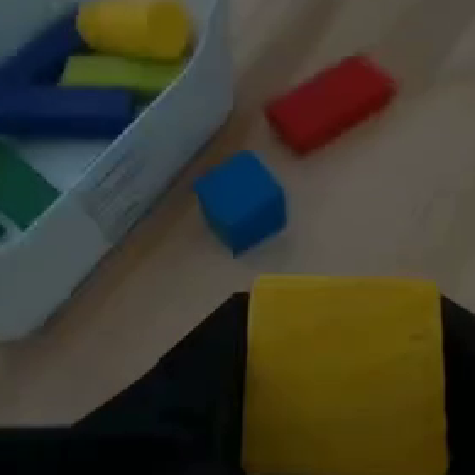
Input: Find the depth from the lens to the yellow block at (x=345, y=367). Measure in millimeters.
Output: It's 82 mm away.
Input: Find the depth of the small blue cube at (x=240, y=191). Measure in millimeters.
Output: It's 234 mm away.
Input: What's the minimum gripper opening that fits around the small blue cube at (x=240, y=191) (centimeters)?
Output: About 3 cm, judging by the image.
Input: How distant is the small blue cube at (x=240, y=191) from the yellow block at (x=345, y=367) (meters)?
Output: My estimate is 0.16 m.
